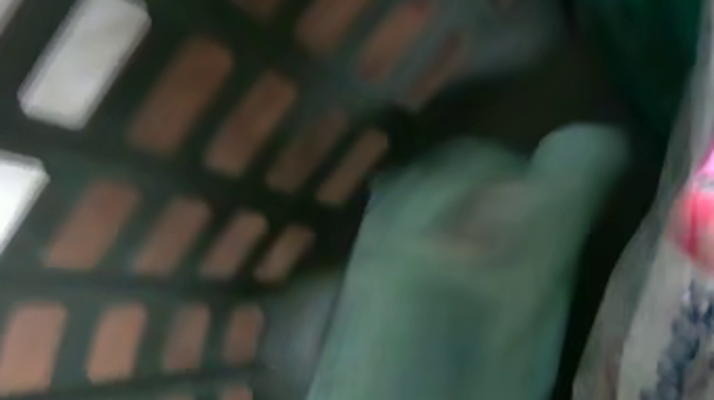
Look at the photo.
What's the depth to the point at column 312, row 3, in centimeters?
The camera is 14.9 cm from the point at column 312, row 3.
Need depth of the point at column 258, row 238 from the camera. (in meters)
0.189 m from the camera.
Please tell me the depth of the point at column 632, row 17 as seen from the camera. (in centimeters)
I'd estimate 13.3 cm.
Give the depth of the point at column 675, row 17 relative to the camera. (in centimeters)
It's roughly 12.4 cm from the lens.
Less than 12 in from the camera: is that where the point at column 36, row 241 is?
Yes.
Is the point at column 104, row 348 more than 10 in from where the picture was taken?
No.
